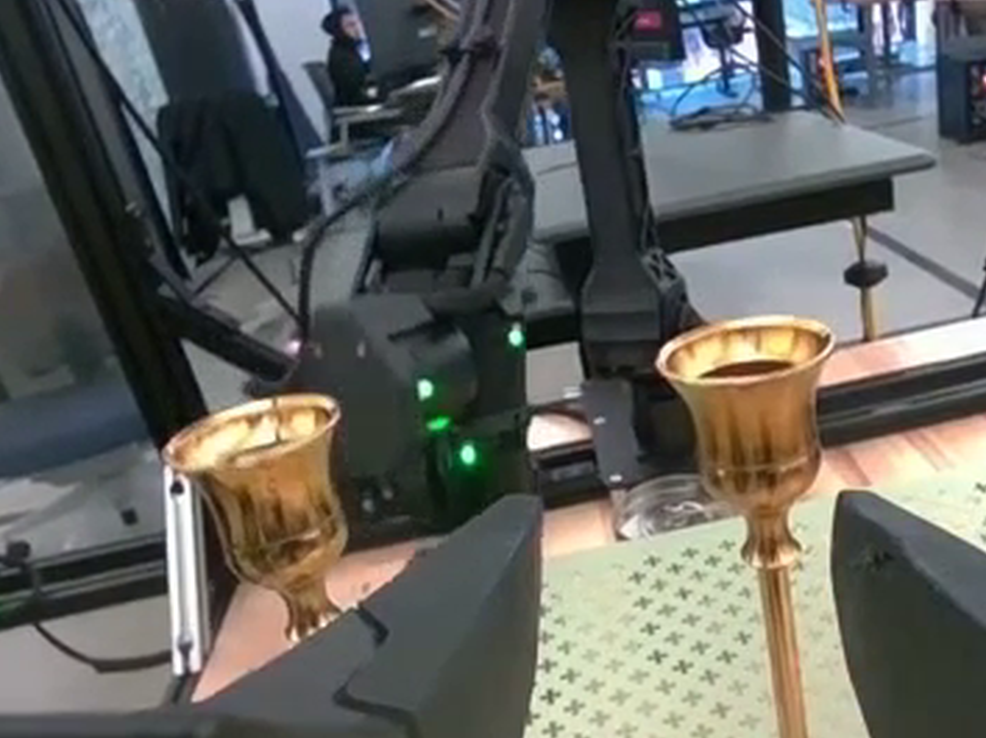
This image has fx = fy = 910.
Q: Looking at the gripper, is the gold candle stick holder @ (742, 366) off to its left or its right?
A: Right, judging by the image.
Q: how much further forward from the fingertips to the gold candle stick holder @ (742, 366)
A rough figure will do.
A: 6 centimetres.
